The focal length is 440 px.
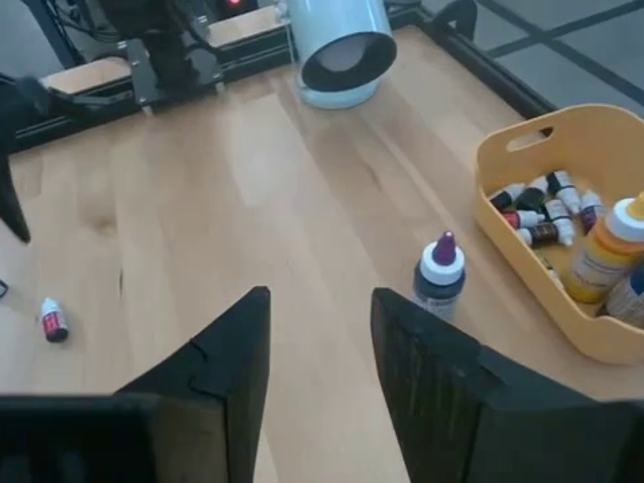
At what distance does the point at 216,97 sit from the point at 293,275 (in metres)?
0.33

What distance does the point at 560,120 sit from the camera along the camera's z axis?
409mm

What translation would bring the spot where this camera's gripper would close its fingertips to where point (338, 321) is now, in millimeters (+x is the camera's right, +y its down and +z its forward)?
(13, 51, 274)

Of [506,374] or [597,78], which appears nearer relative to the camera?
[506,374]

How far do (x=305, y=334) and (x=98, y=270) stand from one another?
23.4cm

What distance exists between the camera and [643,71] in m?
1.93

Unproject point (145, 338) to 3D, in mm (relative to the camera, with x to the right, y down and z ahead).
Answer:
(-162, 89, 387)

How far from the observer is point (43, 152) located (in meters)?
0.57

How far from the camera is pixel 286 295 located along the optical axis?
403mm

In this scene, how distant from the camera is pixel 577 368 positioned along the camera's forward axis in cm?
34.5

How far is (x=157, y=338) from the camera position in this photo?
1.266ft

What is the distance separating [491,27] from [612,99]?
727 millimetres

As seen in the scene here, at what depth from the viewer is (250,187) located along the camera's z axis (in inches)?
19.38

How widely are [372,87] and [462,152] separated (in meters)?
0.15

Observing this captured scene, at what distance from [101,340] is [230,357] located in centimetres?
37.9

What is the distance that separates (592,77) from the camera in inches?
76.59

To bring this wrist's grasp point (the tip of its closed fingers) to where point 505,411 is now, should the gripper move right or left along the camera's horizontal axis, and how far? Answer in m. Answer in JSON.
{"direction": "right", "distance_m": 0.022}

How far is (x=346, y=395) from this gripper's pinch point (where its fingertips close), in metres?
0.26

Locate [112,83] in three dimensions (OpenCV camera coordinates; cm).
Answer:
(-31.3, -23.5, 62.2)

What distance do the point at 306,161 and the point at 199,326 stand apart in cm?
22.7

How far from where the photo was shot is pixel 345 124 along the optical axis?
21.39 inches

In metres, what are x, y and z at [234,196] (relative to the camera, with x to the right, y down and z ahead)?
(-0.100, -0.051, 0.486)

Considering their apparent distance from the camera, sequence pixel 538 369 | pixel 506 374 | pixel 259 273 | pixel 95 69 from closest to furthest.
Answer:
pixel 506 374 < pixel 538 369 < pixel 259 273 < pixel 95 69

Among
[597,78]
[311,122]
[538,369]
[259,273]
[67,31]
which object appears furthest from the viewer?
[597,78]

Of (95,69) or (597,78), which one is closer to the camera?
(95,69)

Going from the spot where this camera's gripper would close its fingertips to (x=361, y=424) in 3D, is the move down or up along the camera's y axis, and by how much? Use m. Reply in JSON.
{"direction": "down", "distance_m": 0.119}
